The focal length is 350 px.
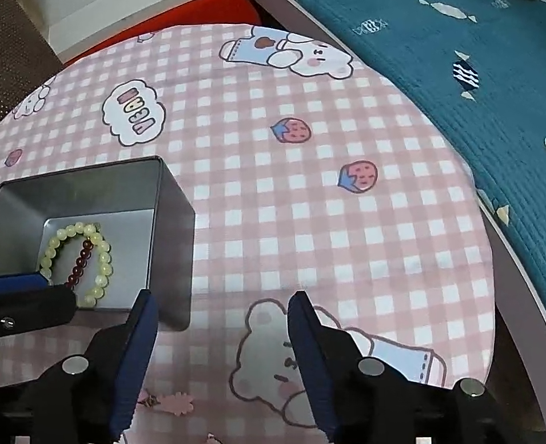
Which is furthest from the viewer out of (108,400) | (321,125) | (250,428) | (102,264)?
(321,125)

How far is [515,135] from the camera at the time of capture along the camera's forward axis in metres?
0.579

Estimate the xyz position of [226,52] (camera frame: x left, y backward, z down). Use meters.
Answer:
(0.044, -0.330, -0.173)

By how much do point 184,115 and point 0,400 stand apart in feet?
0.918

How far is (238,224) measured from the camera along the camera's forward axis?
9.83 inches

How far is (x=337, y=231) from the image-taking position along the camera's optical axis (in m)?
0.240

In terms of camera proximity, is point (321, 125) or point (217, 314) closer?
point (217, 314)

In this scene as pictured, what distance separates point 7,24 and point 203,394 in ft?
3.186

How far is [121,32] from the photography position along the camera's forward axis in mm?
959

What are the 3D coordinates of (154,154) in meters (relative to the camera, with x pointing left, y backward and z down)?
(0.099, -0.284, -0.057)

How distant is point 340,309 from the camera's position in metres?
0.218

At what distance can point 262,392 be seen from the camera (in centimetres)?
20.0

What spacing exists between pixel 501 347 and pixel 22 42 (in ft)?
5.131

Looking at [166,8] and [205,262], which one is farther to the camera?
[166,8]

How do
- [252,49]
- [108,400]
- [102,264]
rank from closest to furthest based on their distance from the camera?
[108,400] < [102,264] < [252,49]

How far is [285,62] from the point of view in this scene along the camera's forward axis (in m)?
0.314

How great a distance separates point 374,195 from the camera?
248 mm

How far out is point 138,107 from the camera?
31.1 cm

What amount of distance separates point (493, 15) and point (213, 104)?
3.227ft

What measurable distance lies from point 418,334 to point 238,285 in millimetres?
123

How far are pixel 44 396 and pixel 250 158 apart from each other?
0.233 meters

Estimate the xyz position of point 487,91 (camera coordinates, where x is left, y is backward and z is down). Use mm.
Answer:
(-480, -631, -272)

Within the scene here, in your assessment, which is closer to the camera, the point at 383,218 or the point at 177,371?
the point at 177,371
